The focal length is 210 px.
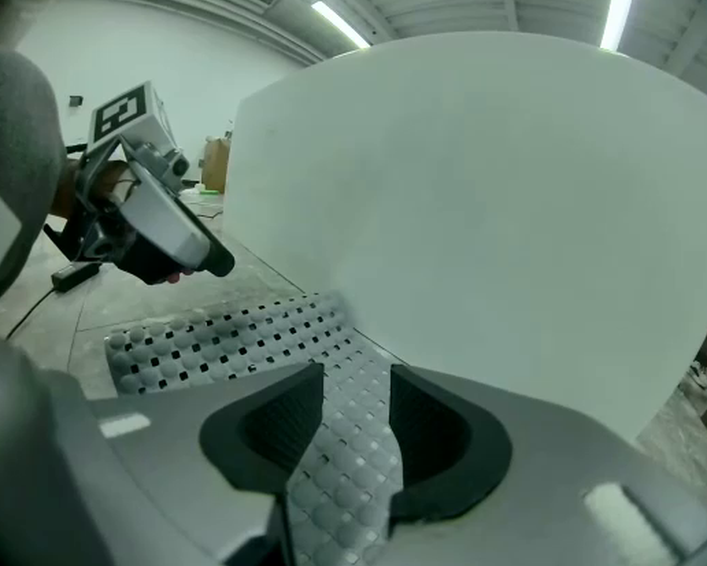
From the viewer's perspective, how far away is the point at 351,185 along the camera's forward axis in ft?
1.194

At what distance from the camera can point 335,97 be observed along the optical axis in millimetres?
340

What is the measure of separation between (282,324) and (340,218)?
225 mm

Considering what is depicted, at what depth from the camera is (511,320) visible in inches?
9.64

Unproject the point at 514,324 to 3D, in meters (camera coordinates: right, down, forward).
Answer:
(0.222, 0.061, 0.244)

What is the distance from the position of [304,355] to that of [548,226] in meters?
0.371

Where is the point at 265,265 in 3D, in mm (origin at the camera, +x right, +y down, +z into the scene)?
(-267, -51, 599)

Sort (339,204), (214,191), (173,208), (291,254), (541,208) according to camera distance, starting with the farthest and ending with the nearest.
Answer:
(214,191) → (291,254) → (339,204) → (541,208) → (173,208)

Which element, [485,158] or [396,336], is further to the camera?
[396,336]

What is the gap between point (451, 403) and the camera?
2.81 inches

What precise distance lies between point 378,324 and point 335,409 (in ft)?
0.596

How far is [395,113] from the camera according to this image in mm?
278

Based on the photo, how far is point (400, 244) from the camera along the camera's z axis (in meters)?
0.329

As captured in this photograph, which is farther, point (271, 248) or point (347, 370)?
point (271, 248)

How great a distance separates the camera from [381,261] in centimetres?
35.8

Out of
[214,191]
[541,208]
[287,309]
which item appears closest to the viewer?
[541,208]

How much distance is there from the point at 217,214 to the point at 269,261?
78.7cm

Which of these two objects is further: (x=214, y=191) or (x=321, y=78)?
(x=214, y=191)

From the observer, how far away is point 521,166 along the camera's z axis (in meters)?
0.196

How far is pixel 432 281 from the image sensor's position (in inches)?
12.15

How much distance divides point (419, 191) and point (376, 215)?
8.7 cm

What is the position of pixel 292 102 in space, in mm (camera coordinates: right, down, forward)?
(-163, -467, 417)

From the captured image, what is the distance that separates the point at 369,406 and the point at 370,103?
1.609 feet
